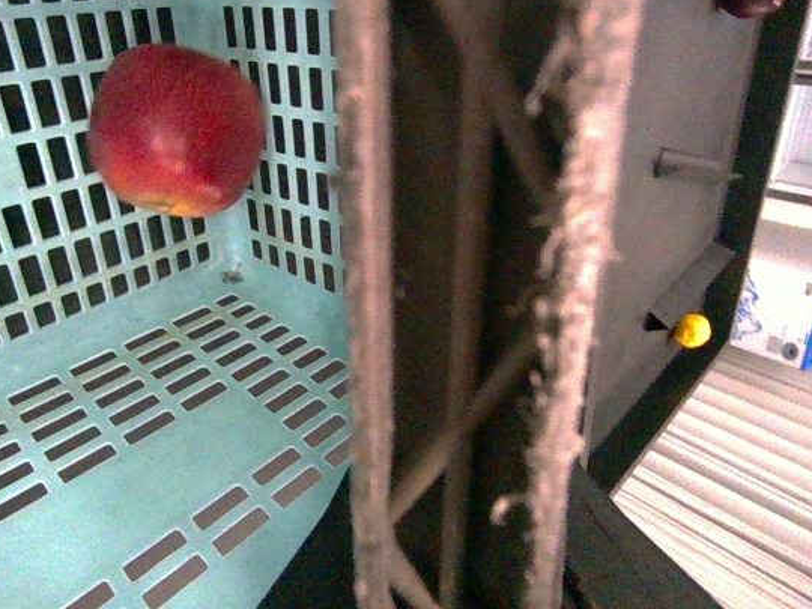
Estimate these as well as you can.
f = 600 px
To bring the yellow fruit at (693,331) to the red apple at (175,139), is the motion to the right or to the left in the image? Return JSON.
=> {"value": "left"}
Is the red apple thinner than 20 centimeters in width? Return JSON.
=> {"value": true}
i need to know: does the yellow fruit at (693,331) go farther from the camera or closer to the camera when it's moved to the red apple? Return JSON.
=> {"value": "closer"}
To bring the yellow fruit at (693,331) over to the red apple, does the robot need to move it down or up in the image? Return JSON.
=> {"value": "up"}
